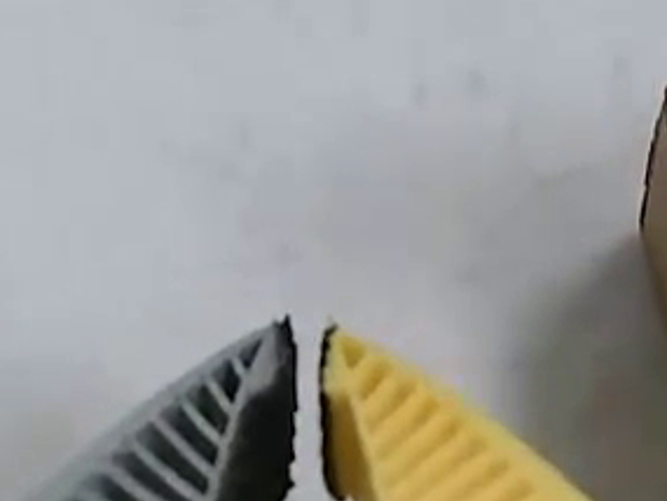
<question>How far are the surface at (445,272) and the surface at (581,228) from each other? Give it in centimeters. Leave out the unit.</question>
<answer>3.2</answer>
<question>Along the viewing direction, how far away is the surface at (207,190)? Give it in centimeters. Leave out the unit.</question>
<answer>25.6</answer>
<question>So is the surface at (579,3) further from the camera than 10 cm, would you say?</question>
<answer>Yes</answer>
<question>Work out whether the surface at (111,8) or the surface at (445,272) is the more distant one.</question>
<answer>surface at (111,8)</answer>
